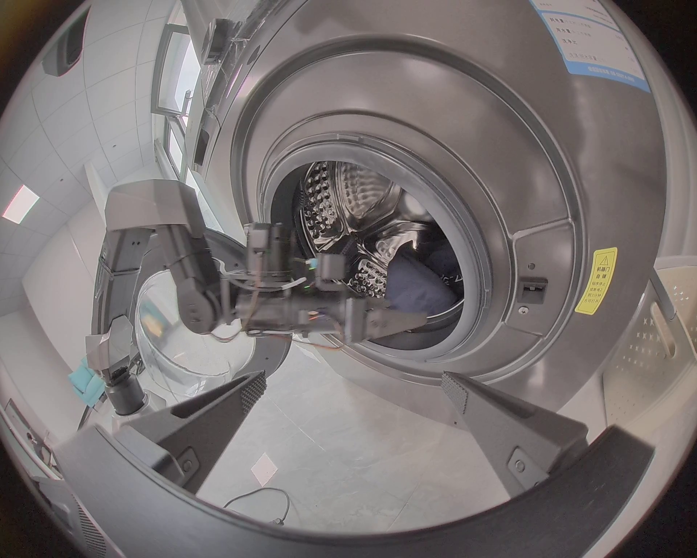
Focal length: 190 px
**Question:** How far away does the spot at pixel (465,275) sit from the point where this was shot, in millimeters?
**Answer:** 134mm

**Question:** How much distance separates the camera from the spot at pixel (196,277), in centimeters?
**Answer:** 16.5cm

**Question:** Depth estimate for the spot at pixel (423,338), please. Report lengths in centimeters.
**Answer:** 27.2cm

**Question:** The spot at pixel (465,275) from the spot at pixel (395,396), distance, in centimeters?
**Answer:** 41.9cm

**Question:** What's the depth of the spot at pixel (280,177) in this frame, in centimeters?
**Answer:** 18.5cm

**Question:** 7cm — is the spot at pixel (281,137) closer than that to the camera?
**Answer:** nope

